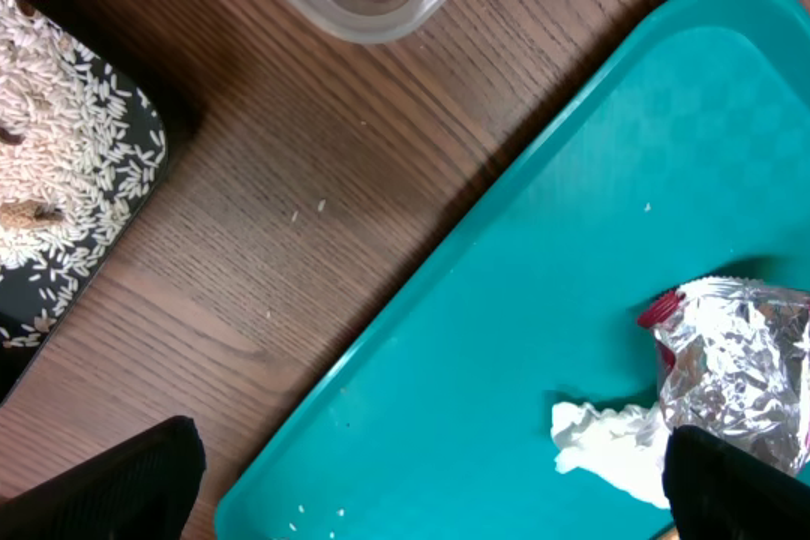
1. If the next step is backing off from the foil wrapper, which way, right or left in the camera image, should the gripper head?
left
2. From the middle of the image, which direction, left or right, should a sideways sweep go so that it reaches the border having never met the foil wrapper?
left
